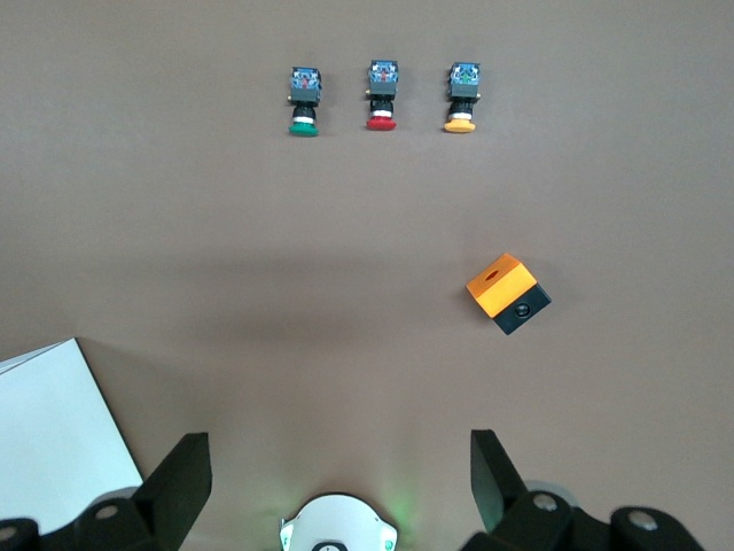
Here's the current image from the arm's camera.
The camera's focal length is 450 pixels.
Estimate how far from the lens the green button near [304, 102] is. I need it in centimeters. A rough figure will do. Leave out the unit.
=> 56
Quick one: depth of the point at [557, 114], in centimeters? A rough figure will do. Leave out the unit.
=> 57
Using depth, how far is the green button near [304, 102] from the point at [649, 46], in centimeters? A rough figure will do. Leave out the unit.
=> 44
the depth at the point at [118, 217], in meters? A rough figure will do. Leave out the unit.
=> 0.62
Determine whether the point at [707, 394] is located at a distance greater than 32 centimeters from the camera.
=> Yes.
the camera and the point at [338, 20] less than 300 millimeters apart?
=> No.
